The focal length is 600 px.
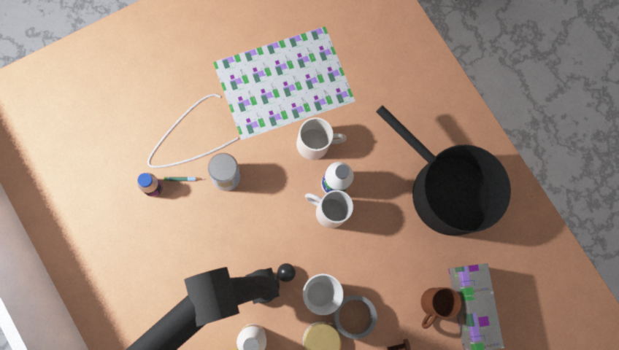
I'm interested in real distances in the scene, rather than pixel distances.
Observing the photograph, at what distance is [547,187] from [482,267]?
1.294m

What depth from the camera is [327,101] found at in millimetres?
1469

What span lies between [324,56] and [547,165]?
1399 mm

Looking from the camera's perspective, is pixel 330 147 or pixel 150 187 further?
pixel 330 147

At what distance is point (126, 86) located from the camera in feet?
4.718

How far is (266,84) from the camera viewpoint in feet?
4.809

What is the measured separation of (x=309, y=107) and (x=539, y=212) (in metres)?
0.619

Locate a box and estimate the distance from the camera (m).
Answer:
[477, 308], 1.308 m

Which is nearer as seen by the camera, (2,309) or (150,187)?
(2,309)

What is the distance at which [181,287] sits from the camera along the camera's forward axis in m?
1.356

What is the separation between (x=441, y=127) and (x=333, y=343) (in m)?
0.586

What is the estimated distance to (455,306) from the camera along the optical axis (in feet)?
4.389

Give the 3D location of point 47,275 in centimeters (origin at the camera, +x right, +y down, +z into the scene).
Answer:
(-58.3, 22.5, 132.9)

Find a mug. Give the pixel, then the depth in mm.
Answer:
(332, 208), 1415 mm

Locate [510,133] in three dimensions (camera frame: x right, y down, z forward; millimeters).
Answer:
(843, -176, 2500)

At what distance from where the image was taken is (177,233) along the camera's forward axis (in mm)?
1379

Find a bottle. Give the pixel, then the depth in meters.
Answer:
[252,337], 1.124 meters

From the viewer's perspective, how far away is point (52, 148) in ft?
4.579

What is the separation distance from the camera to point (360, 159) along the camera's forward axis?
4.749ft
